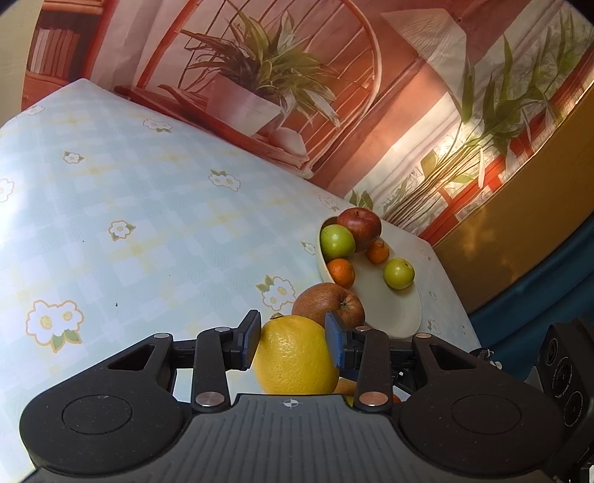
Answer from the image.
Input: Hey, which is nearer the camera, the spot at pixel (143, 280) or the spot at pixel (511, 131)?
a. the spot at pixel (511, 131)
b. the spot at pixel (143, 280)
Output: b
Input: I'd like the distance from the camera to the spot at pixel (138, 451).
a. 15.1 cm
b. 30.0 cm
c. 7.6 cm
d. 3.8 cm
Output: d
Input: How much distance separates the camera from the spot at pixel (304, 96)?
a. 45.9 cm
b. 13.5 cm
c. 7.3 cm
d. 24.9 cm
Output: a
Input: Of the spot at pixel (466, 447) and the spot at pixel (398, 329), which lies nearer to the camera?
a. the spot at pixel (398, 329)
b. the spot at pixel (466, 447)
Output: b
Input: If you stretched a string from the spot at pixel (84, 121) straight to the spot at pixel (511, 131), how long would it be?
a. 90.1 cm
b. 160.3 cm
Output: a
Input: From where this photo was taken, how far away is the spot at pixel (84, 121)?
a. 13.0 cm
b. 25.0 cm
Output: b
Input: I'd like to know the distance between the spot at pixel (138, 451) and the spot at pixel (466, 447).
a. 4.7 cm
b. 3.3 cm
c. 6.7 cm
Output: c
